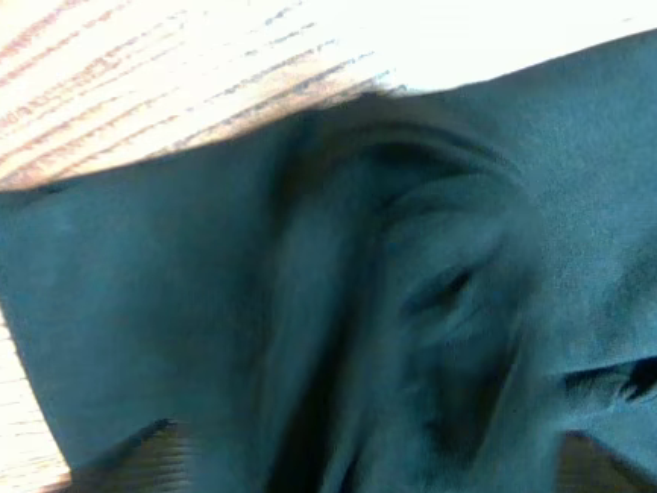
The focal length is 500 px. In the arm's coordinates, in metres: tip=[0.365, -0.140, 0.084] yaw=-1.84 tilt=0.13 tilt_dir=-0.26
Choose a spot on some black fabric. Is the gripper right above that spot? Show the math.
Black fabric: at (413, 281)
Where the gripper would land: (371, 297)
Offset right in the image ≈ 0.014 m
Offset up in the image ≈ 0.006 m
Image right, in the arm's axes = (cos(yaw), sin(yaw)) = (cos(-1.84), sin(-1.84)) = (-0.266, -0.964)
Image up, in the arm's axes = (-sin(yaw), cos(yaw)) = (0.964, -0.266)
Move = offset right × image right + offset up × image up = 0.014 × (-0.266, -0.964) + 0.006 × (0.964, -0.266) = (0.002, -0.015) m
New position = tip + move = (0.365, -0.140) + (0.002, -0.015) = (0.367, -0.155) m
Length of the move = √(0.002² + (-0.015)²) = 0.015 m
Lined up (within 0.02 m)? 0.015 < 0.02, so yes
